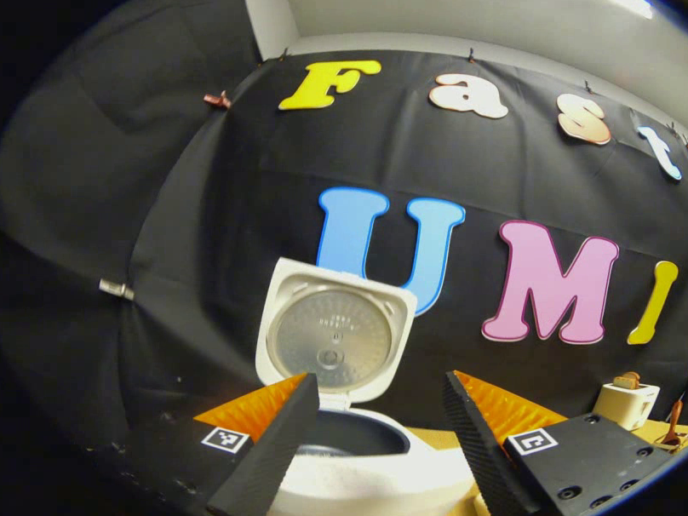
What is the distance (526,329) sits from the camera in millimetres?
482

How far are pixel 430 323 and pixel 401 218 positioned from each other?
26.7 centimetres

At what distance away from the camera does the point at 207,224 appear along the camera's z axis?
704 mm

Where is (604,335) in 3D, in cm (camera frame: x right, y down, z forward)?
(63.9, 23.3, 41.9)

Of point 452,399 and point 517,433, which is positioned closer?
point 517,433

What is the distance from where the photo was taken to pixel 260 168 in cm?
70.6

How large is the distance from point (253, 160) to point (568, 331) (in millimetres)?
976

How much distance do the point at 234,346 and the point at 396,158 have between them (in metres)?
0.671

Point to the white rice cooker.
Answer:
(367, 485)

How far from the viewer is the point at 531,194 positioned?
1.688 feet

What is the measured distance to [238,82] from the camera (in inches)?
32.46

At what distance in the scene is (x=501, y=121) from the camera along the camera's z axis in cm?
56.4

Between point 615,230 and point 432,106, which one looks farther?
point 432,106

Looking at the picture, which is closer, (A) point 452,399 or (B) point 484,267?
(A) point 452,399

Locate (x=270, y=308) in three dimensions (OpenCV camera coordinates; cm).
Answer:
(-11.1, 8.4, 38.9)

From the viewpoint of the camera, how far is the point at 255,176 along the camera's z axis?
704 mm

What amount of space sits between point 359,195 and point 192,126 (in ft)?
2.092

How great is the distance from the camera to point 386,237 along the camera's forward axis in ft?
1.918
